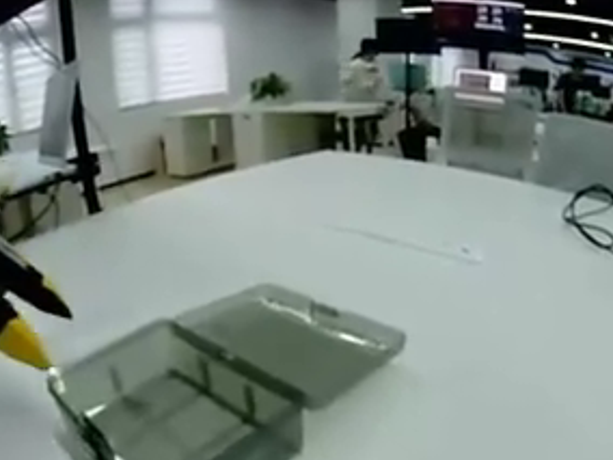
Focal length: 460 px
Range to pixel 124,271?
597 mm
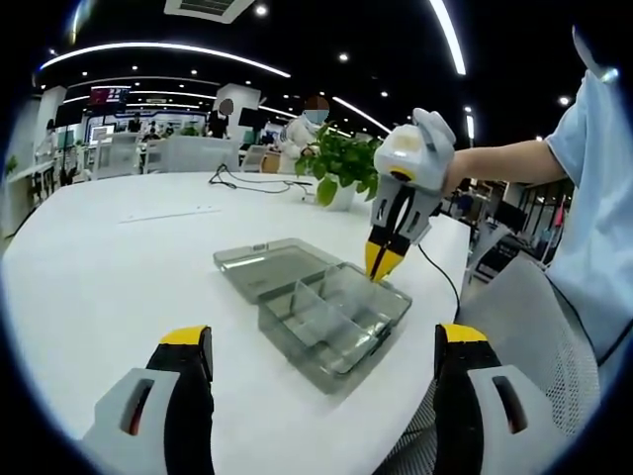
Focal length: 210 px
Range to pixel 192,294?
223 mm
